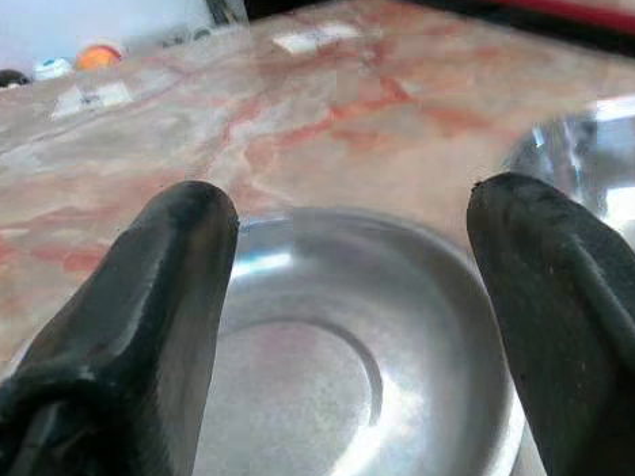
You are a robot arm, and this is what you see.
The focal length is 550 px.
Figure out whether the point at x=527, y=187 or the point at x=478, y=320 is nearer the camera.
the point at x=527, y=187

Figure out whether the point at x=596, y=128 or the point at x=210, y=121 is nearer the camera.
the point at x=596, y=128

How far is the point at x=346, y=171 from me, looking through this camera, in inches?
approx. 14.0 in

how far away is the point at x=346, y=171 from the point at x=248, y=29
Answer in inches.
approx. 23.4 in

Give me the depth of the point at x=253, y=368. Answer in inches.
approx. 8.3 in

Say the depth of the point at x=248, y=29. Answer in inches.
approx. 33.9 in

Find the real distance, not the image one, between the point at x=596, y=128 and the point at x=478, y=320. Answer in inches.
approx. 4.2 in

